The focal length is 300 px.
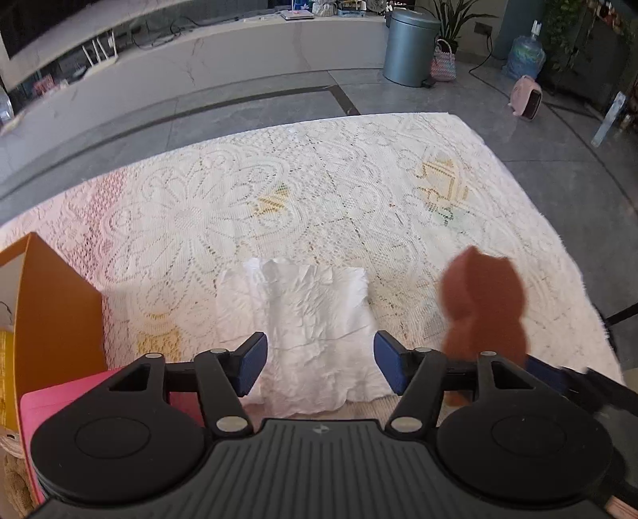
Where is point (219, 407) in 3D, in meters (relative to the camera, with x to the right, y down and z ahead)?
(-0.025, 0.035, 0.065)

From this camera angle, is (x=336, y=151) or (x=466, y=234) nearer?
(x=466, y=234)

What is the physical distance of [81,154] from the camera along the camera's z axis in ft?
3.44

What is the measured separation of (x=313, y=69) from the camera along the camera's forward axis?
132.7 centimetres

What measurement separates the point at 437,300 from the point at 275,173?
0.748ft

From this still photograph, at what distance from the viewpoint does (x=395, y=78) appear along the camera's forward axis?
4.277ft

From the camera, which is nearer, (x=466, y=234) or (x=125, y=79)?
(x=466, y=234)

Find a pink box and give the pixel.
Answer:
(56, 403)

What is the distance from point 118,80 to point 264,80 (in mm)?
783

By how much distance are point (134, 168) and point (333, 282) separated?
33.9 centimetres

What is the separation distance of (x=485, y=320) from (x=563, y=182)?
54.83 inches

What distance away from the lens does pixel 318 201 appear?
1.037ft

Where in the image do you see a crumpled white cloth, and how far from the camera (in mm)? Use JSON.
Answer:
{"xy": [303, 319], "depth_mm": 218}

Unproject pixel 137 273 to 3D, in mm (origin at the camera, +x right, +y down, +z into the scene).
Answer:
(-192, 6, 269)

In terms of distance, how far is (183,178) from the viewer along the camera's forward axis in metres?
0.34

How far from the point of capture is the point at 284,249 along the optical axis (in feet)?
0.94

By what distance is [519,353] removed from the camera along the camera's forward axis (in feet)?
0.53

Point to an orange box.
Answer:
(52, 304)

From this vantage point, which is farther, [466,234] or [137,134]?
[137,134]

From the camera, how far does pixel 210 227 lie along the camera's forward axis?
0.974 feet
